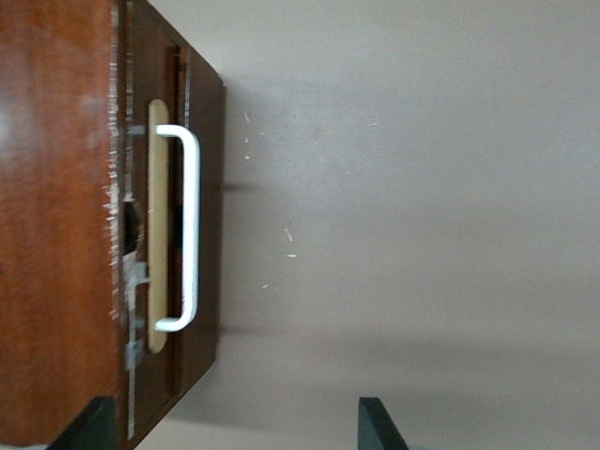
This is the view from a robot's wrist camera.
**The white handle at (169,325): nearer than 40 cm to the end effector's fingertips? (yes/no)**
yes

